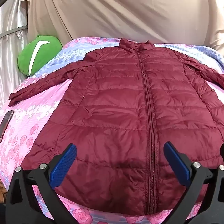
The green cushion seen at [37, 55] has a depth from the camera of 0.537 m.
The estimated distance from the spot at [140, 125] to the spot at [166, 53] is 0.422 m.
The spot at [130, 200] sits 0.119 m from the camera.
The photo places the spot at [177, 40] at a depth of 0.491 m.
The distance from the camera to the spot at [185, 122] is 0.192 m.
